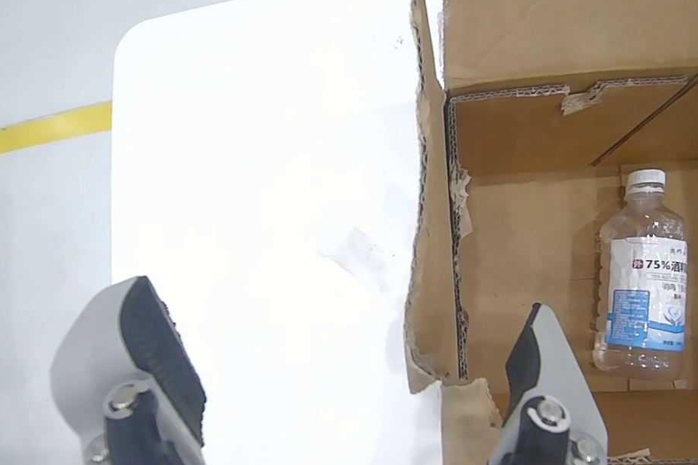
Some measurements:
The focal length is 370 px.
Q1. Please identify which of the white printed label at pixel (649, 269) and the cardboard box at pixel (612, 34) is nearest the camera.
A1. cardboard box

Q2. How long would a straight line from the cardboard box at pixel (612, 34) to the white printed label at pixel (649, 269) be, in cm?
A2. 18.6

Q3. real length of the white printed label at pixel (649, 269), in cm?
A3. 9.1

